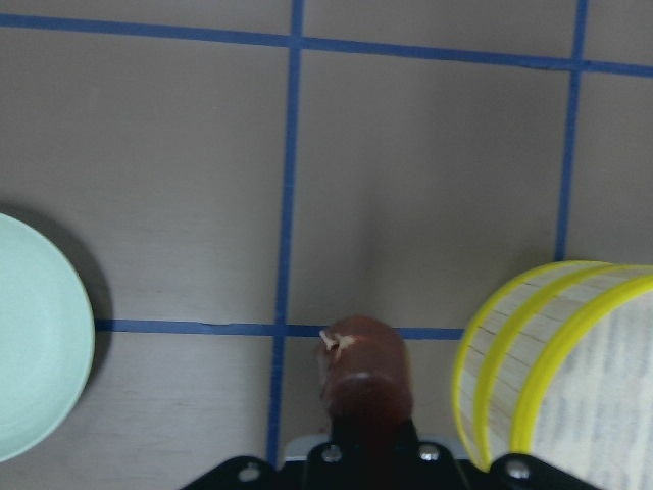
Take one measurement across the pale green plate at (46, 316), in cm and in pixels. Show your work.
Physical span ≈ 15.1 cm
Opposite edges: (46, 239), (46, 436)
Span in pixels = 436 - 239 = 197 px
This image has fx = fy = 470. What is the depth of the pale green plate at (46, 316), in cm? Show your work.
Depth = focal length × physical span / span in pixels = 470 × 15.1 / 197 = 36.0 cm
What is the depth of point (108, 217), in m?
0.384
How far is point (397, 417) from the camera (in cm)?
13.6
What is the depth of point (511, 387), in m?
0.308
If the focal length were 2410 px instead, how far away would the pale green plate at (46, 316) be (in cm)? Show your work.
Depth = focal length × physical span / span in pixels = 2410 × 15.1 / 197 = 184.7 cm
